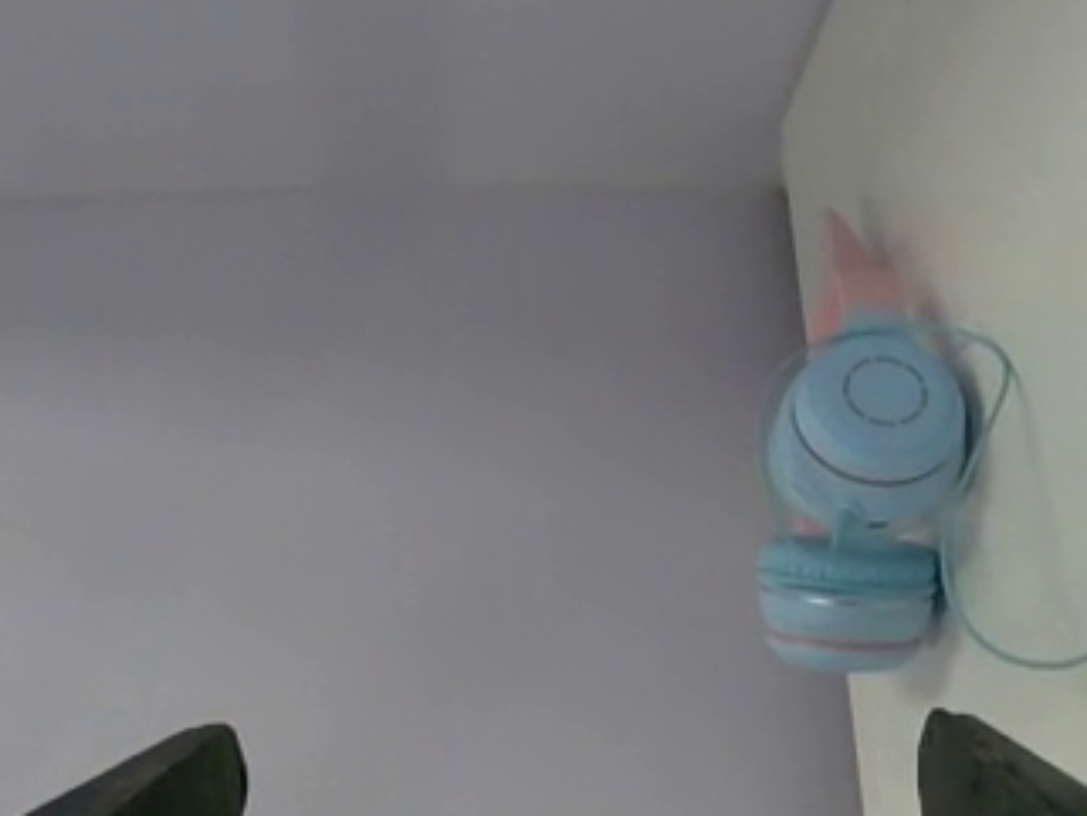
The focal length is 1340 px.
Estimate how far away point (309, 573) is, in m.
0.78
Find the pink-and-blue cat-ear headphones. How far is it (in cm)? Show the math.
Location: (871, 435)
Endpoints: (817, 669), (899, 323)
Apparent size = √((899 - 817)² + (669 - 323)²) = 356 px
Physical size ≈ 14.9 cm
Distance from the camera = focal length · physical size / apparent size = 1340 · 14.9 / 356 = 56.1 cm
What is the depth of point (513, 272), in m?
0.85
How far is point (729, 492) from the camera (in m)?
0.83
